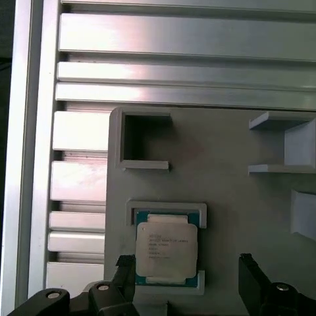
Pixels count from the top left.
The camera is separated from the cpu near (166, 249) by 18.0 cm.
The 3D distance between pixel (242, 83) and pixel (30, 192) comes to 19.1 cm.
In the depth comparison of pixel (30, 192) and pixel (265, 114), the closer one is pixel (265, 114).
Straight-line distance, pixel (265, 114) to the cpu near (166, 249): 11.2 cm.
distance from pixel (30, 170) to pixel (8, 286) is roughly 9.3 cm
